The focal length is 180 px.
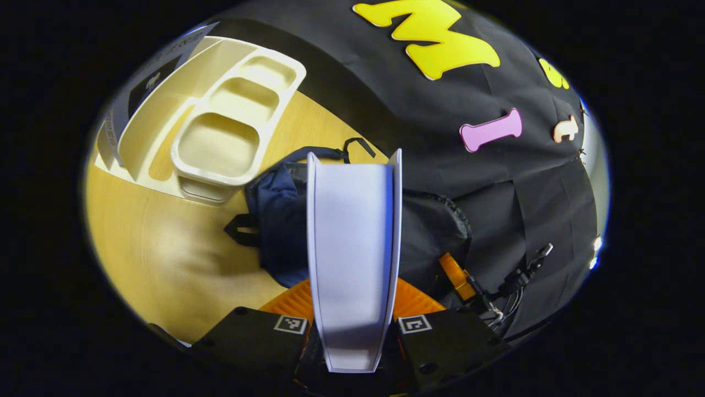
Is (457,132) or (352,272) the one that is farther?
(457,132)

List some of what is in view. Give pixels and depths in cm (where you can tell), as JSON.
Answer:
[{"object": "book", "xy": [352, 242], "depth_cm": 8.6}, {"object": "cream bookshelf", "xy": [220, 133]}, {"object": "wooden table", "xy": [166, 259]}]

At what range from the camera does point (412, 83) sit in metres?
0.356

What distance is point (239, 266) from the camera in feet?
0.738

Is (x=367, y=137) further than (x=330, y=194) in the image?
Yes

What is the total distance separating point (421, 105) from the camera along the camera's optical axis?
1.398 feet

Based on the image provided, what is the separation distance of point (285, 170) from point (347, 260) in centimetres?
25.9

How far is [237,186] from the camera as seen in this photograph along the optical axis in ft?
0.517

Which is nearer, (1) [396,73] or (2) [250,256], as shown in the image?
(2) [250,256]

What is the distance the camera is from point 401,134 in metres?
0.576

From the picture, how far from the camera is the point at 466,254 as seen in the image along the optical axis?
23.8 centimetres

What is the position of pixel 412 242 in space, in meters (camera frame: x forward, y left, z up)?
(0.272, -0.102, -0.078)

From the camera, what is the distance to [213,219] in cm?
21.1

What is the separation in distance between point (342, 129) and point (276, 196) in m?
0.388

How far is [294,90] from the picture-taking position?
0.616ft

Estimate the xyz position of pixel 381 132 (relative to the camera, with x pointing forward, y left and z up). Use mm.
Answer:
(584, -110, 284)

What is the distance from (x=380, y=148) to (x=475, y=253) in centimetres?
79.0

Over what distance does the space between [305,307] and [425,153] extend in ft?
2.319
